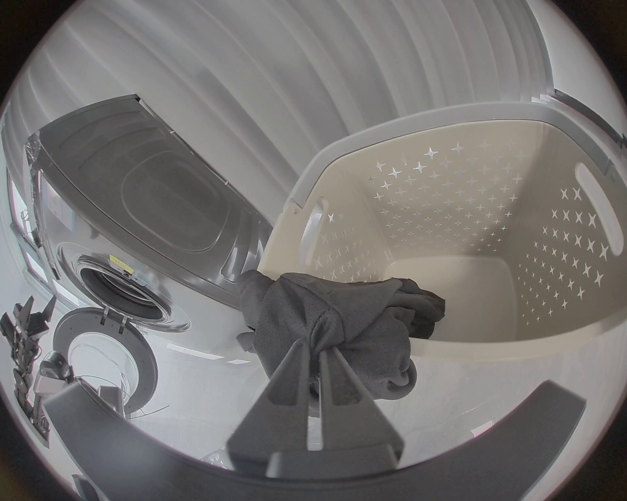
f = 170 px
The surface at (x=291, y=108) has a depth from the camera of 18.3 inches.
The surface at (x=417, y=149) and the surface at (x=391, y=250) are 10.7 inches apart.
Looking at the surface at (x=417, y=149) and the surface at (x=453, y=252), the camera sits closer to the surface at (x=417, y=149).
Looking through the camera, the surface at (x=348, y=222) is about 11.5 inches away.
